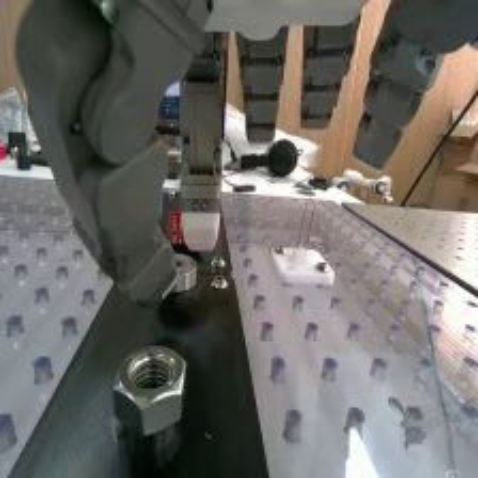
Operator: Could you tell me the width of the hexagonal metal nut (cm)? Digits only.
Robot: 1.8
